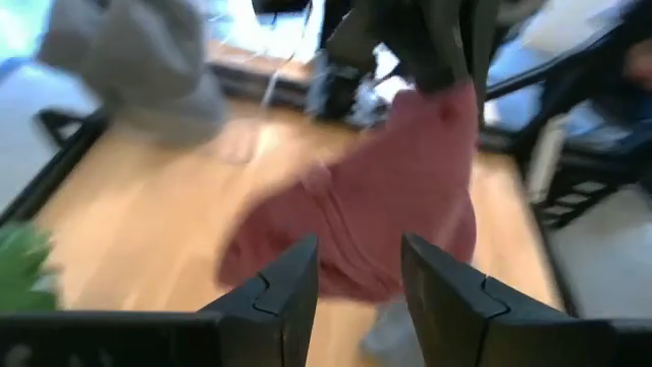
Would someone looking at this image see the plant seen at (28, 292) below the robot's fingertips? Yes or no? yes
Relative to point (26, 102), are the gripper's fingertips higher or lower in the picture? lower
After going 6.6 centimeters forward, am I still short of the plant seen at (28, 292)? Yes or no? yes
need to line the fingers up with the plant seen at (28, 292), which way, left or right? left
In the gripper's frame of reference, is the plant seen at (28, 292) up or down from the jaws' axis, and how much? 10.8 centimeters down
